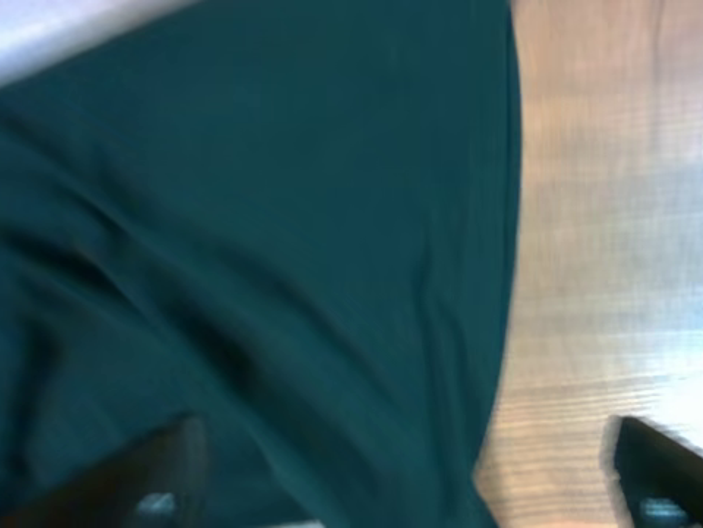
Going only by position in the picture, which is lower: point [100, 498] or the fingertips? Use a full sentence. In the picture, point [100, 498] appears lower than the fingertips.
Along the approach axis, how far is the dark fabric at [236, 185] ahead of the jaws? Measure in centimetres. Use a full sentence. Along the tool axis, the dark fabric at [236, 185] sits beyond the tool tip by 20.6 centimetres.
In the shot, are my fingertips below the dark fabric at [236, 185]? Yes.
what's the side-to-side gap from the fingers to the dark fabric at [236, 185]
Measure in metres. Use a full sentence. To be in line with the dark fabric at [236, 185], the fingertips should slide 0.109 metres left.
